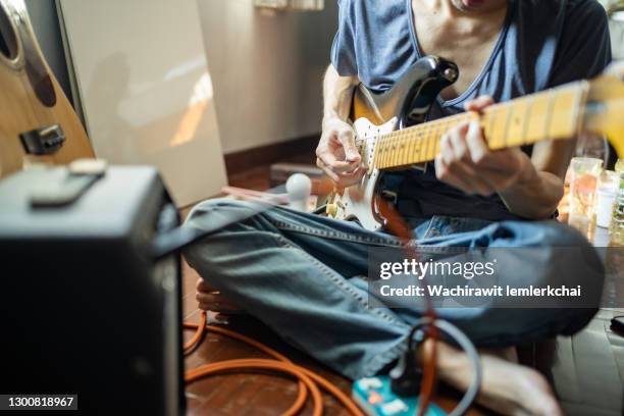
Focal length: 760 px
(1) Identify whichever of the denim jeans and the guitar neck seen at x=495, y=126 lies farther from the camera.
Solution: denim jeans
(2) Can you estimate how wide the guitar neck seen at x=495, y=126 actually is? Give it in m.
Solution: 0.06
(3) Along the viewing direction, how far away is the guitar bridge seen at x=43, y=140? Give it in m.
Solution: 1.51
